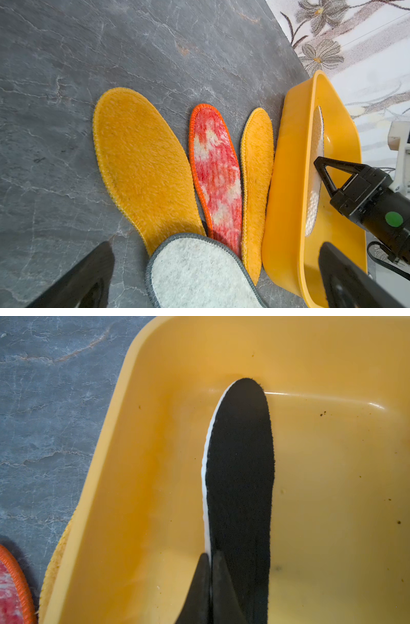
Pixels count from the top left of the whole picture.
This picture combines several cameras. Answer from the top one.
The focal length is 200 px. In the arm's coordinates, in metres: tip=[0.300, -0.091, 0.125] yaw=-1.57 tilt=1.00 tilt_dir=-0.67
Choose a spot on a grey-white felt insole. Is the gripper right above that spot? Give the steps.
Grey-white felt insole: at (202, 279)
Going straight down, the gripper lands at: (130, 227)
Offset right in the picture ≈ 0.065 m
Offset up in the picture ≈ -0.048 m
Picture right, in the arm's axes = (cos(yaw), sin(yaw)) = (cos(-1.57), sin(-1.57)) = (0.001, -1.000)
Picture up, in the arm's axes = (-sin(yaw), cos(yaw)) = (1.000, 0.001)
Move = offset right · picture right + offset up · picture up = 0.065 · (0.001, -1.000) + (-0.048) · (1.000, 0.001) = (-0.048, -0.065) m
New position = tip + move = (0.300, -0.091) + (-0.048, -0.065) = (0.252, -0.156) m
Distance to move = √((-0.048)² + (-0.065)²) = 0.081 m
Lined up (within 0.02 m)? 0.081 ≥ 0.02, so no
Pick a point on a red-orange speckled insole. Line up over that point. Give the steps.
Red-orange speckled insole: at (216, 174)
Going straight down, the gripper lands at: (130, 227)
Offset right in the picture ≈ 0.094 m
Offset up in the picture ≈ 0.048 m
Picture right, in the arm's axes = (cos(yaw), sin(yaw)) = (cos(-1.57), sin(-1.57)) = (0.001, -1.000)
Picture up, in the arm's axes = (-sin(yaw), cos(yaw)) = (1.000, 0.001)
Move = offset right · picture right + offset up · picture up = 0.094 · (0.001, -1.000) + 0.048 · (1.000, 0.001) = (0.048, -0.094) m
New position = tip + move = (0.300, -0.091) + (0.048, -0.094) = (0.348, -0.185) m
Distance to move = √(0.048² + (-0.094)²) = 0.106 m
Already lined up (within 0.02 m)? 0.106 ≥ 0.02, so no
